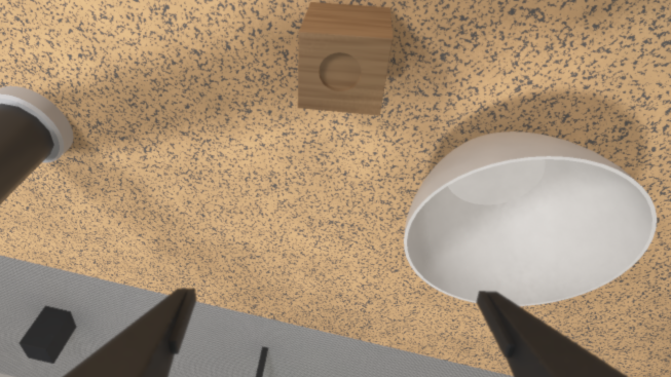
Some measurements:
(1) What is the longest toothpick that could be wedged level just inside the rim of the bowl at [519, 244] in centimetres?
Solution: 17 cm.
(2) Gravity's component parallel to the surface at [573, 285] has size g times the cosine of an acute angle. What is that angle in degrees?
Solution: 8°.
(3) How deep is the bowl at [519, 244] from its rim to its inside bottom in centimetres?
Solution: 9 cm.
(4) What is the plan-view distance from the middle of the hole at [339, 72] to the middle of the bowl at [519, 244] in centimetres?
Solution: 20 cm.
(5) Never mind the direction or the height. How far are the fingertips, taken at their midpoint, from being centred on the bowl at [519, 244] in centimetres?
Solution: 20 cm.
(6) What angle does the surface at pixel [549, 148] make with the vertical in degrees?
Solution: 11°.
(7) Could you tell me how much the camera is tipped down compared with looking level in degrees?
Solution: 46°.
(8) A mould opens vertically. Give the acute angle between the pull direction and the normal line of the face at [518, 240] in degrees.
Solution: 59°.
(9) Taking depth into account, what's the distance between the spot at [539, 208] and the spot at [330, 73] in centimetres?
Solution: 26 cm.
